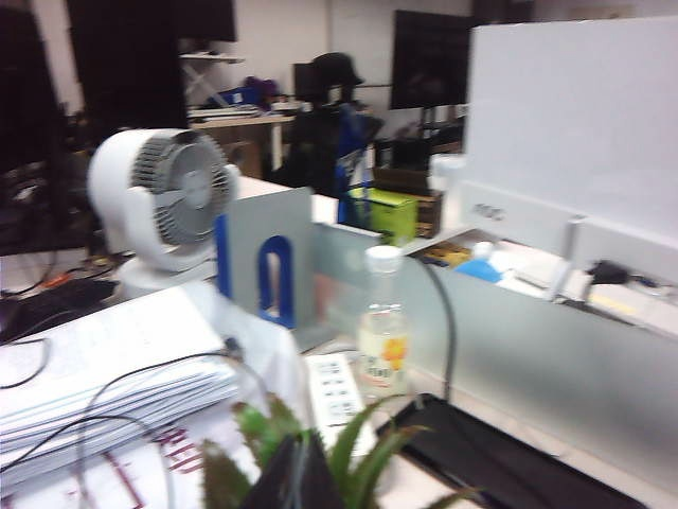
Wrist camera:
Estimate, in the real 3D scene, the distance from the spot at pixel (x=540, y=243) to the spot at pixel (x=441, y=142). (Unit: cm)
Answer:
378.9
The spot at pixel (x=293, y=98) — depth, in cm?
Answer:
408.8
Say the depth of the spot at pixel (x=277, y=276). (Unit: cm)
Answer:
75.8
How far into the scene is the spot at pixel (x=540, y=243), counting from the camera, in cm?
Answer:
71.0
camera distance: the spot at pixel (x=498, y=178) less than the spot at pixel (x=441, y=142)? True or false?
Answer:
true
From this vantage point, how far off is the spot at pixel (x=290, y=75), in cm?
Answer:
412.2
